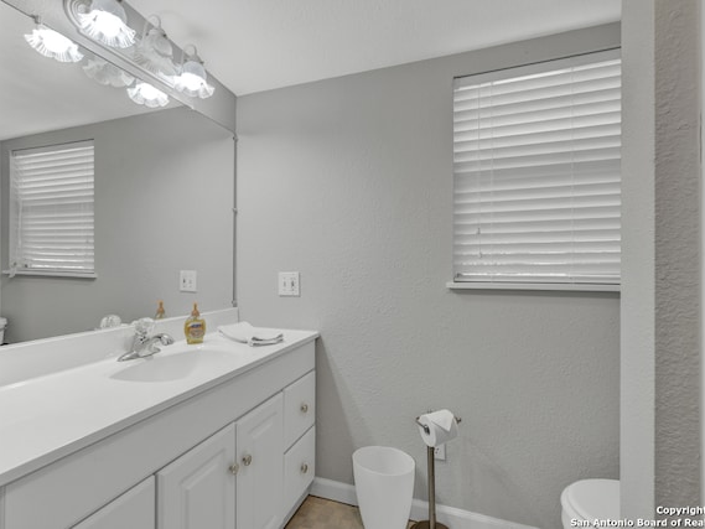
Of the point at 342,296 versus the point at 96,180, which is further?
the point at 342,296

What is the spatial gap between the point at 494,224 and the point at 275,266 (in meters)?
1.12

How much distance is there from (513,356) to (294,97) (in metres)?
1.68

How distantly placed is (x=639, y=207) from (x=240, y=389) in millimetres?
1264

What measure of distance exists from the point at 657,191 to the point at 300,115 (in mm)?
1813

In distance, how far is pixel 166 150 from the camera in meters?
1.82

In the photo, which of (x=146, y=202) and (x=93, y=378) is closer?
(x=93, y=378)

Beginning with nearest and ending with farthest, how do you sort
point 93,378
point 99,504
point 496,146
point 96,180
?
point 99,504 < point 93,378 < point 96,180 < point 496,146

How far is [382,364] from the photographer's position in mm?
1905

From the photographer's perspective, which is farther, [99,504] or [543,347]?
[543,347]

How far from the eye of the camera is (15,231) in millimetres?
1185

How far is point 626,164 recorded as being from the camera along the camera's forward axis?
673 mm

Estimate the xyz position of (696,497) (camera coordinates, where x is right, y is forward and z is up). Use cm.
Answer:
(43, 49, -29)

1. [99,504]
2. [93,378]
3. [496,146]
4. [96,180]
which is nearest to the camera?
[99,504]

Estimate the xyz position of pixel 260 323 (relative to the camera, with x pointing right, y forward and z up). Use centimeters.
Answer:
(-51, 213, -33)

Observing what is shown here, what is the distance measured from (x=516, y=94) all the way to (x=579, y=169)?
424 mm

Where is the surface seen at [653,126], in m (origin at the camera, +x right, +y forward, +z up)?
(0.40, 0.52, 0.18)

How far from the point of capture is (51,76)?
128cm

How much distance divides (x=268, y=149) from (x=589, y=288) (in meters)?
1.67

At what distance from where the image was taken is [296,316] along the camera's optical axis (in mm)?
2055

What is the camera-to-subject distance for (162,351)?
1.61m

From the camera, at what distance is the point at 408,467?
1.76m

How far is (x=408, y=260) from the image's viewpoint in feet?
6.10
